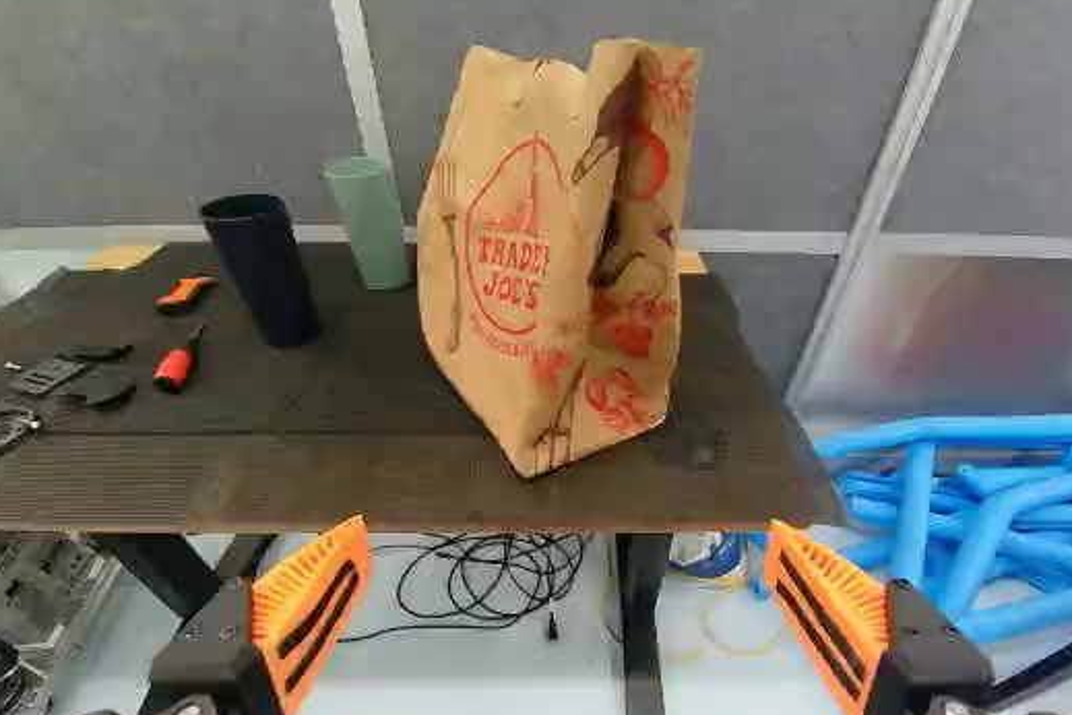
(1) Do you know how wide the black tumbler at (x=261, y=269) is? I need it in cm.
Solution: 7.8cm.
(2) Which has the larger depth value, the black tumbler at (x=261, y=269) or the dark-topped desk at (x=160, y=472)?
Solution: The black tumbler.
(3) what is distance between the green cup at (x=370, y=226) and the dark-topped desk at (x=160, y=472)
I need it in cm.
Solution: 41.0cm.
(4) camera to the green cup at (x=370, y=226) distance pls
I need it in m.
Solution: 0.688m.
